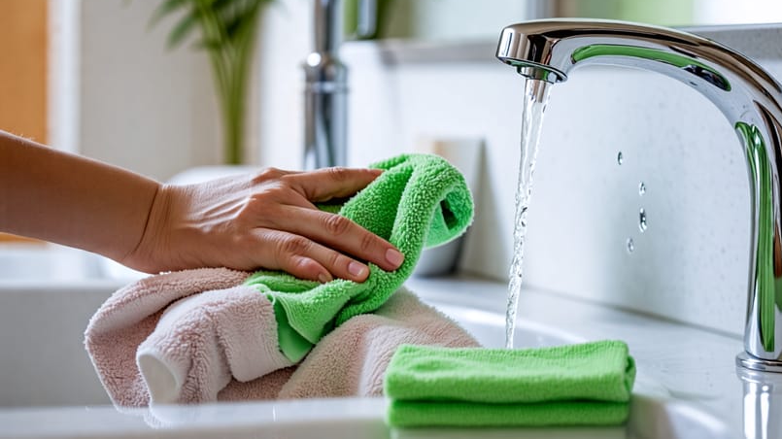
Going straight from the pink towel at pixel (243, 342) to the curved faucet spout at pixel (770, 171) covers 0.339 m.
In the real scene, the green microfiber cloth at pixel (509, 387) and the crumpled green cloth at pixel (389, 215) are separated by 0.248 m, point to point.
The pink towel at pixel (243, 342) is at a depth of 0.984 m.
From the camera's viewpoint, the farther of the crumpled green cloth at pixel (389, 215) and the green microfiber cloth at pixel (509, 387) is the crumpled green cloth.
